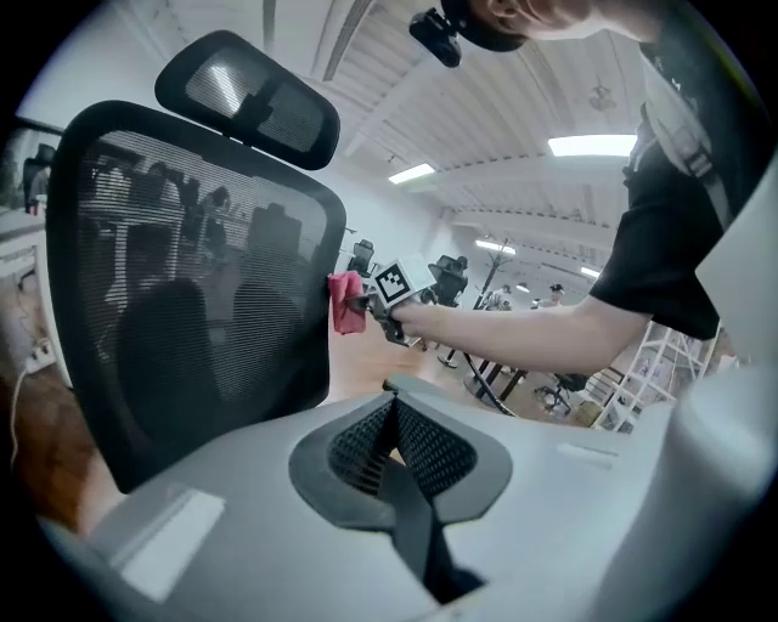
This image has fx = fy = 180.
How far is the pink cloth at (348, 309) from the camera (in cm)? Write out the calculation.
True size ≈ 13.6 cm
Edge pixels: (344, 273), (351, 333)
Size in pixels = √((351 - 344)² + (333 - 273)²) = 60 px
Distance from the camera = focal length · true size / size in pixels = 180 · 13.6 / 60 = 40.8 cm
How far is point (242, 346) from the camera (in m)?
0.22
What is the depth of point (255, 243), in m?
0.23
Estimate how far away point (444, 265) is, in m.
2.00
